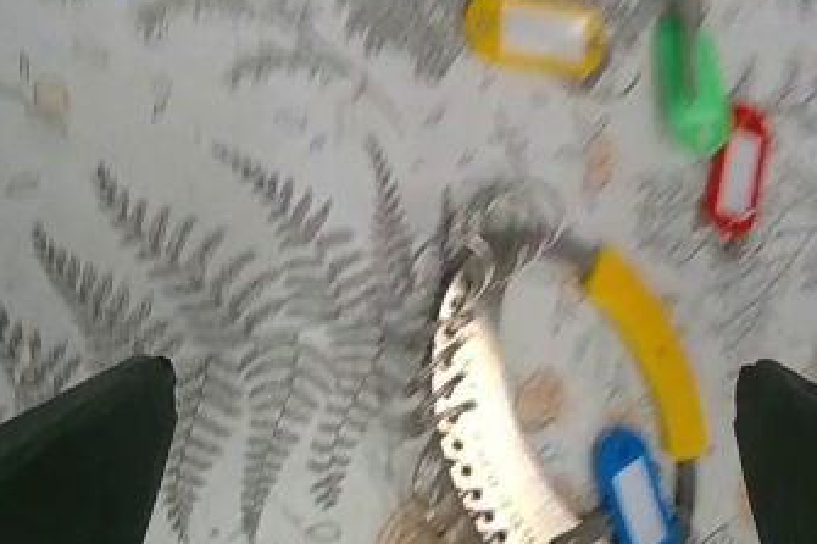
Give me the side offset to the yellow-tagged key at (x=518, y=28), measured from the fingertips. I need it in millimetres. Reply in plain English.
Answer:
It comes to 18 millimeters right.
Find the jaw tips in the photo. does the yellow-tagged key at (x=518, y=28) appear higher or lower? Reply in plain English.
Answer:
The yellow-tagged key at (x=518, y=28) is higher in the photo.
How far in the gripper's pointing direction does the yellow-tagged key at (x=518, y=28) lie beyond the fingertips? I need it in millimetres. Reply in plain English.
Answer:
Roughly 149 millimeters.
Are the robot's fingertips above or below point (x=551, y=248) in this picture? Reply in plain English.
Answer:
The robot's fingertips appear below point (x=551, y=248) in the picture.
